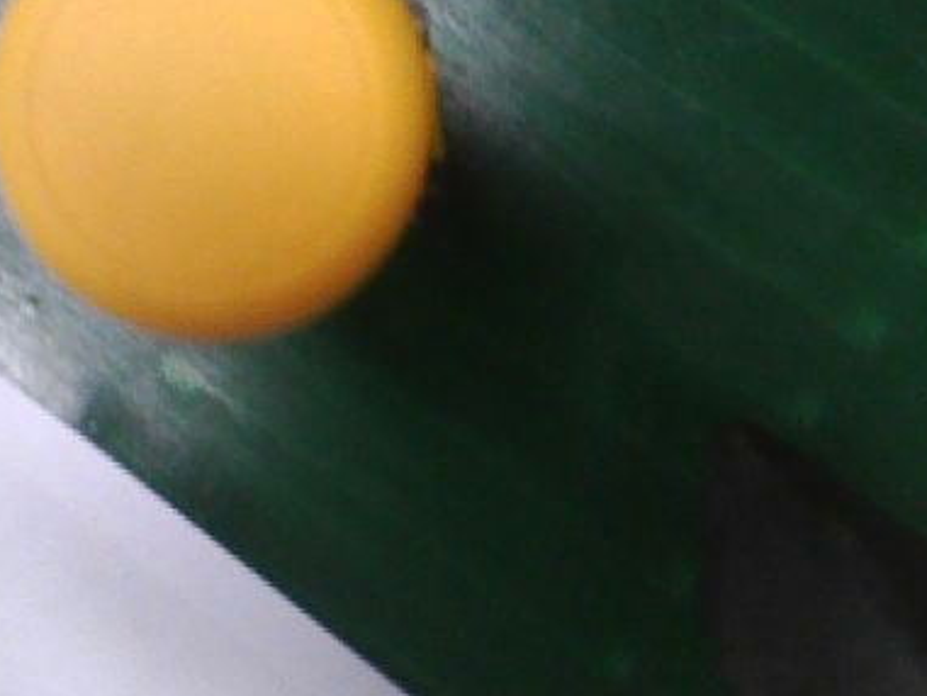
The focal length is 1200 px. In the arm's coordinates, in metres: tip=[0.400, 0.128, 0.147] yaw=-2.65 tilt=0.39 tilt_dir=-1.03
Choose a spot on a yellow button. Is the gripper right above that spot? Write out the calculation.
Yellow button: pixel (215, 100)
Where the gripper would land: (358, 433)
Gap right in the image ~ -0.009 m
Gap up in the image ~ 0.038 m
Image right, in the arm's axes = (cos(yaw), sin(yaw)) = (cos(-2.65), sin(-2.65)) = (-0.882, -0.472)
Image up, in the arm's axes = (-sin(yaw), cos(yaw)) = (0.472, -0.882)
Move = gap right * image right + gap up * image up = -0.009 * (-0.882, -0.472) + 0.038 * (0.472, -0.882) = (0.026, -0.029) m
New position = tip + move = (0.400, 0.128) + (0.026, -0.029) = (0.426, 0.099) m
Distance to move = sqrt(0.026**2 + (-0.029)**2) = 0.039 m
Lined up (within 0.02 m)? 0.039 >= 0.02, so no
